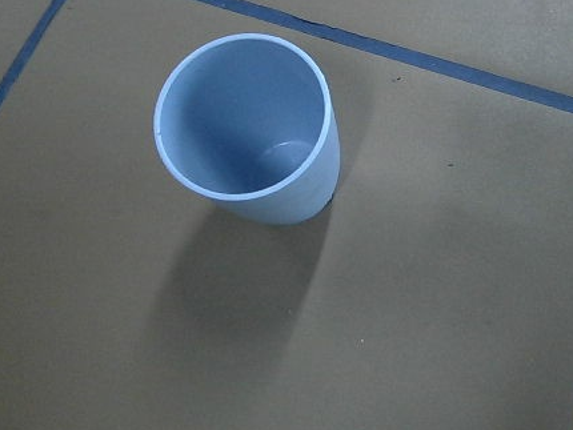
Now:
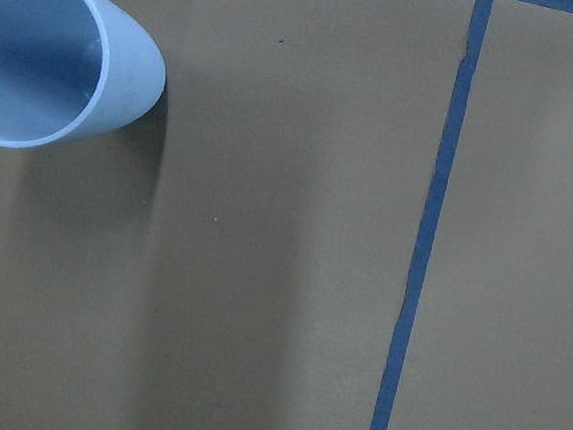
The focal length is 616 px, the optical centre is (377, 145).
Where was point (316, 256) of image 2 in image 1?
[468, 399]
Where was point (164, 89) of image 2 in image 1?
[331, 199]
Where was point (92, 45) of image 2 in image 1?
[268, 151]
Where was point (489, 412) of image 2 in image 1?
out of view
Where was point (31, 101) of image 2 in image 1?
[216, 183]
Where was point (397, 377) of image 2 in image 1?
out of view
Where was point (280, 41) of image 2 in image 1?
[449, 166]
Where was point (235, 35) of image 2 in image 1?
[405, 155]
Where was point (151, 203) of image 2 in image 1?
[296, 314]
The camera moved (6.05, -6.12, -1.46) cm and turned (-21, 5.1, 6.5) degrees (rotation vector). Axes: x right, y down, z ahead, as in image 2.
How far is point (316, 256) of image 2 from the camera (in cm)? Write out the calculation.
Same point in image 1: (468, 399)
Lens distortion: small
Corrected for the turn = (468, 399) rotated by (21, -5.1, -6.5) degrees = (421, 152)
Shift in x = 421 - 316 = 105 px
Pixels from centre = 421 - 377 = 44 px
Depth = (focal length * move right - pixels from centre * move ahead) / shift = (616 * 6.05 - 44 * (-1.46)) / 105 = (3726.8 - (-64.24)) / 105 = 3791.04 / 105 = 36.1 cm
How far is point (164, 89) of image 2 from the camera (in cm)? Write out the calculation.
Same point in image 1: (331, 199)
Lens distortion: small
Corrected for the turn = (331, 199) rotated by (21, -5.1, -6.5) degrees = (266, -23)
Shift in y = -23 - 89 = -112 px
Pixels from centre = -23 - 145 = -168 px
Depth = (focal length * move down - pixels from centre * move ahead) / shift = (616 * (-6.12) - (-168) * (-1.46)) / (-112) = (-3769.92 - 245.28) / (-112) = -4015.2 / (-112) = 35.9 cm
